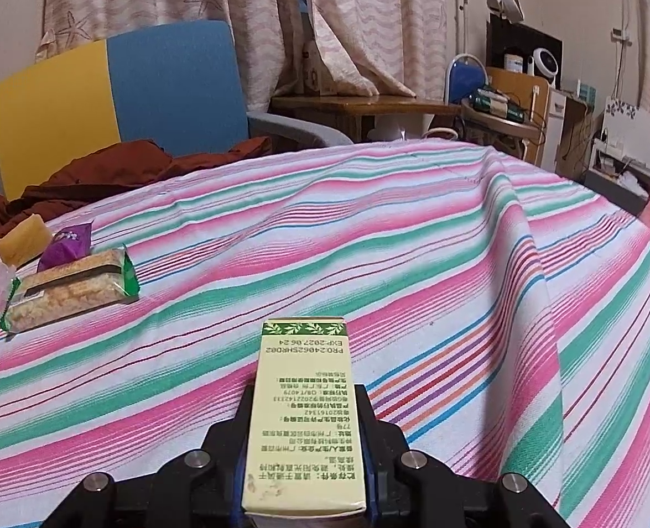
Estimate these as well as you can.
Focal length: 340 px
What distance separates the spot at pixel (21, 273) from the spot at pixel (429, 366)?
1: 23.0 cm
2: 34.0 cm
2

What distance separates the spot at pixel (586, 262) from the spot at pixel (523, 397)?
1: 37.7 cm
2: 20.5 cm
2

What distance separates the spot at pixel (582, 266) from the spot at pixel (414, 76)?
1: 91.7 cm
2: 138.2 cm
2

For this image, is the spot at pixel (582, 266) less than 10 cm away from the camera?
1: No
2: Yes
1

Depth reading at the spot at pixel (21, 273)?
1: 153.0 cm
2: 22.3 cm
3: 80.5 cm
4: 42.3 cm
2

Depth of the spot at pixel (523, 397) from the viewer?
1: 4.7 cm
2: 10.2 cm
2

